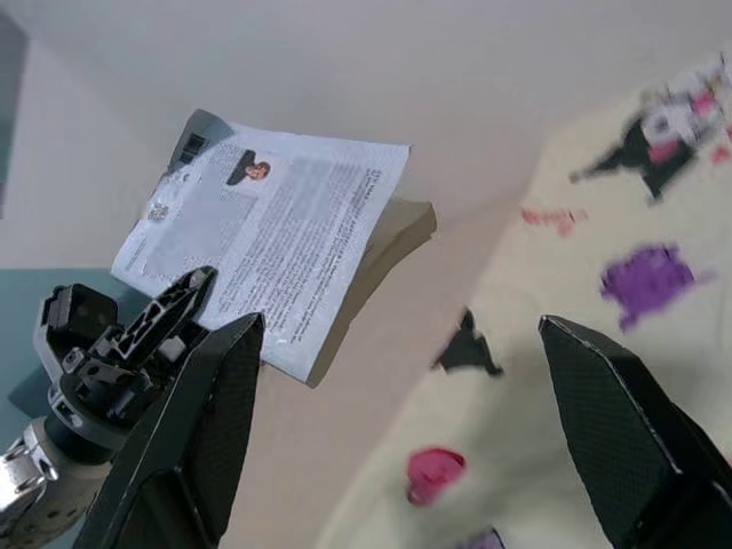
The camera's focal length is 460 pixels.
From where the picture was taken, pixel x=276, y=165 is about 12.1 in away.
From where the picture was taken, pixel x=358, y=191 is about 10.5 in away.
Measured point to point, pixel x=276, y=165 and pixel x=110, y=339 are 5.8 in apart.
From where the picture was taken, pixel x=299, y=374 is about 8.9 in away.
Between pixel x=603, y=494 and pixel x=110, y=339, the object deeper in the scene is pixel x=110, y=339.
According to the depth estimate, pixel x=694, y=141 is 22.5 in from the camera.
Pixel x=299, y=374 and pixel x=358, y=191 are 4.3 in apart.
